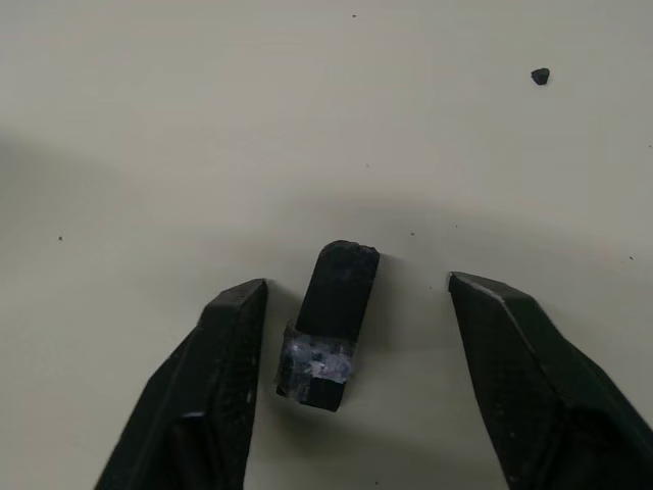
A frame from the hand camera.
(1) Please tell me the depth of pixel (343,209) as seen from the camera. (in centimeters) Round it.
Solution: 11 centimeters
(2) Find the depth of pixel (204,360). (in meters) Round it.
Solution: 0.07 meters
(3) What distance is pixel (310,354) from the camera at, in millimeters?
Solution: 88 millimeters
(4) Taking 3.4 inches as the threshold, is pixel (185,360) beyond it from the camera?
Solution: no
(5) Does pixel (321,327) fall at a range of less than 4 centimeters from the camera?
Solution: no
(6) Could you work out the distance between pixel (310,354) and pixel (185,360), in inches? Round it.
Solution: 1 inch
